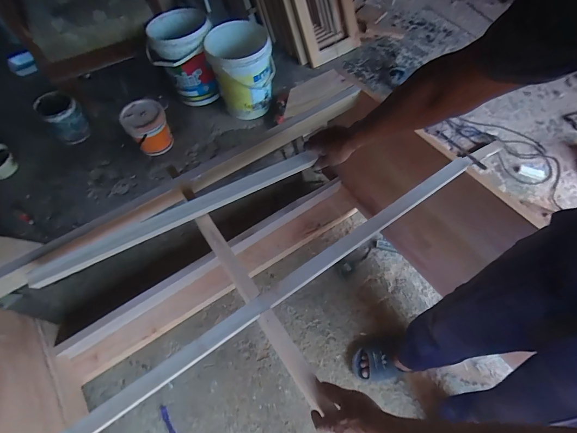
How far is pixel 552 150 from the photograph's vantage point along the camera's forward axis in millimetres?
1535

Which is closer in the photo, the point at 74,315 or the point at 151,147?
the point at 74,315

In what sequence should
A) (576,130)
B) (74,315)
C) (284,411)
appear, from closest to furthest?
(284,411) → (74,315) → (576,130)

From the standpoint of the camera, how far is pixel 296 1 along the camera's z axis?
205.7 cm

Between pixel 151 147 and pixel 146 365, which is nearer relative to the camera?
pixel 146 365

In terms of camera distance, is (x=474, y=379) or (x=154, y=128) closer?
(x=474, y=379)

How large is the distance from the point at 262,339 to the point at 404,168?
2.504ft

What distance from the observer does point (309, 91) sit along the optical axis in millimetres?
897

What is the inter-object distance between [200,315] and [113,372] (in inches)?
12.92

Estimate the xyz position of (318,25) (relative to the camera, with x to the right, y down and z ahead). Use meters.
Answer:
(0.191, -1.208, 1.948)

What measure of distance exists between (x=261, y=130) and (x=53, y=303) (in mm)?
1153

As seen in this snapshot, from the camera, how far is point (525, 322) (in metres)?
0.481

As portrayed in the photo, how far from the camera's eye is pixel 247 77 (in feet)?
4.797

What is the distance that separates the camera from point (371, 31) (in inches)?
83.90

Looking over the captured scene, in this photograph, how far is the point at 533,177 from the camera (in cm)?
147.7

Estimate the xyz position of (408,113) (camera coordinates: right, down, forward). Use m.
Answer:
(0.197, -0.168, 0.505)

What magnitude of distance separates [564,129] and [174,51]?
6.640 feet

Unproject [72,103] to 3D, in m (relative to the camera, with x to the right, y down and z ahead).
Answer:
(-1.058, -0.553, 1.508)

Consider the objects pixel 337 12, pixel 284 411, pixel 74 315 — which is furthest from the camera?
pixel 337 12

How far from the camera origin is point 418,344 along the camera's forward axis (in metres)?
0.832

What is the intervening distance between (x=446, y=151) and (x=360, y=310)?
3.306ft

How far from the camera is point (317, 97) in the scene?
0.900 metres

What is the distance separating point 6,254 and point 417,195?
0.902 metres
